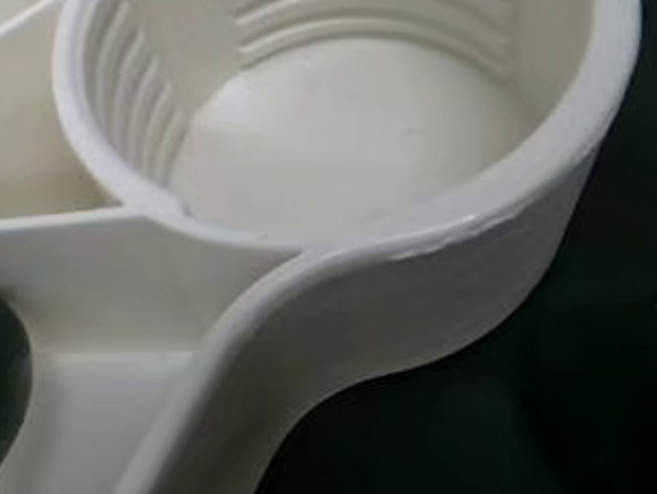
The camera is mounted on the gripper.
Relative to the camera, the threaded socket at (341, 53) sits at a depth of 0.13 m.
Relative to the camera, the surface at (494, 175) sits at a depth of 0.08 m.
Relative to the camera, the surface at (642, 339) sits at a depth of 0.09 m.
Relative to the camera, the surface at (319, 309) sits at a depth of 0.09 m.
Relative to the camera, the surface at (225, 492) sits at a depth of 0.09 m.
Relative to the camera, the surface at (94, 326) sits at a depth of 0.10 m.
